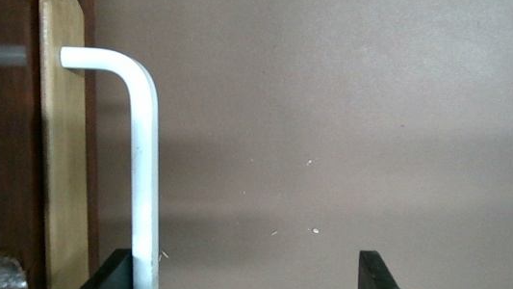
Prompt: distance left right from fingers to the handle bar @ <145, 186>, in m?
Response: left by 0.036m

